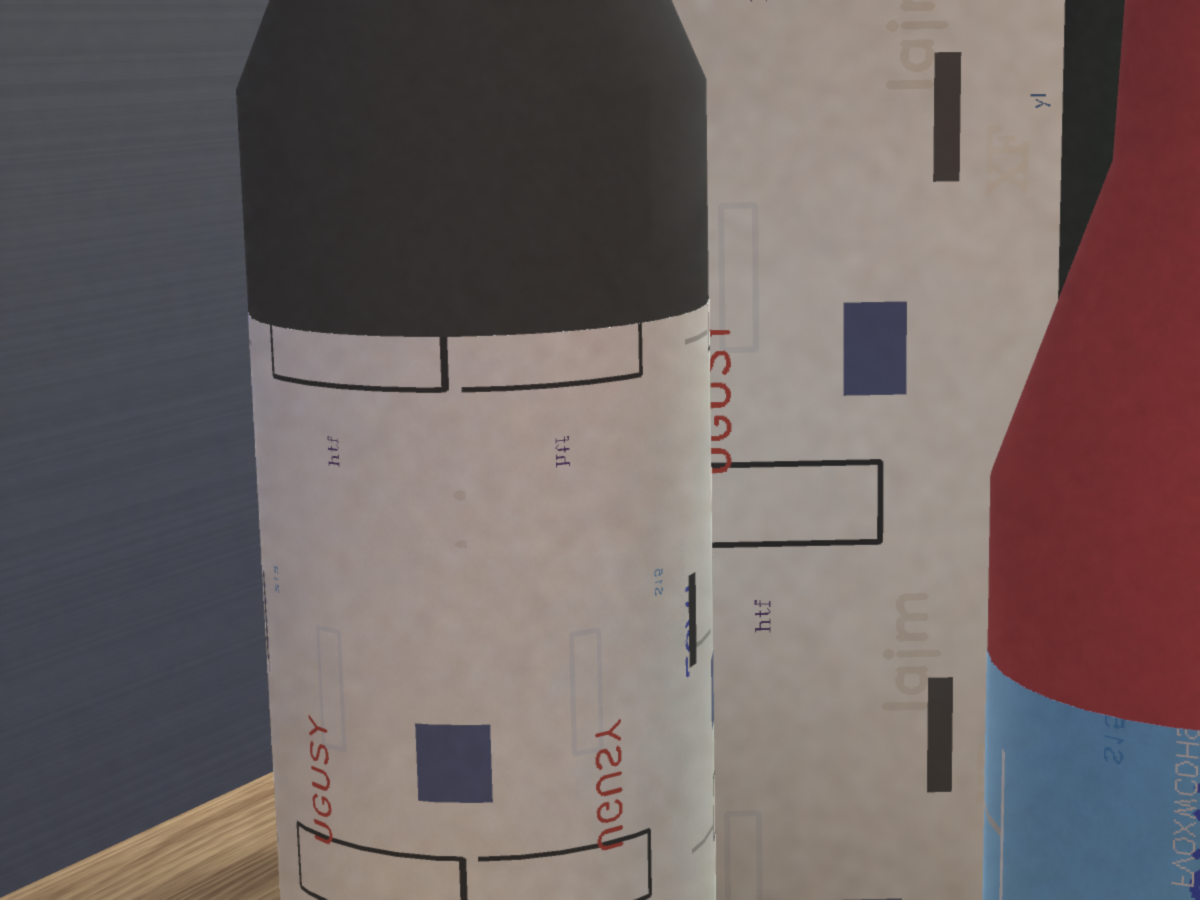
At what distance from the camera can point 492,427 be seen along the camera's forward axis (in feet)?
1.014

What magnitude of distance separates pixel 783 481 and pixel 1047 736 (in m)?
0.190

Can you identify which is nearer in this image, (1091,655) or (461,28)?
(1091,655)

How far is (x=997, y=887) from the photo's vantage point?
0.262m

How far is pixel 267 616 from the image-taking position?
341mm

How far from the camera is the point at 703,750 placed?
34.5cm

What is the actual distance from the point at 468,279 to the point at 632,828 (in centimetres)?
9.3

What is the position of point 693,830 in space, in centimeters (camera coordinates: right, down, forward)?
(1.6, 6.3, 34.3)

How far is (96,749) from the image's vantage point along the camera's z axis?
0.805 meters

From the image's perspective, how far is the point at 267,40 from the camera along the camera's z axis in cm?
31.9

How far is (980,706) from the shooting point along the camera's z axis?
1.456 ft

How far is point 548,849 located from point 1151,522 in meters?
0.128

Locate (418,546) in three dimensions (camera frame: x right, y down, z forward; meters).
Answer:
(-0.028, 0.015, 0.314)

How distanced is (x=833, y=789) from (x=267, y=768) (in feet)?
1.606

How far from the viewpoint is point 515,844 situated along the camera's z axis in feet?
1.058

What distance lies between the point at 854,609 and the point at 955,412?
0.154 ft

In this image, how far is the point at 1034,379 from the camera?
25.3cm

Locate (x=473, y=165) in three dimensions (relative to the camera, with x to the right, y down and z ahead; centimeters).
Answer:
(-1.8, -4.1, 30.1)

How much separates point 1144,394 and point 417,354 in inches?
4.53

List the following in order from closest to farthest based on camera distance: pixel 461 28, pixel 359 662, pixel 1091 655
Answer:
pixel 1091 655 → pixel 461 28 → pixel 359 662

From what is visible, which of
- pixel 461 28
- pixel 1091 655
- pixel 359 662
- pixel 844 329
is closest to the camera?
pixel 1091 655

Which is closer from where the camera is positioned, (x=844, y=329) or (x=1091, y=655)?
(x=1091, y=655)
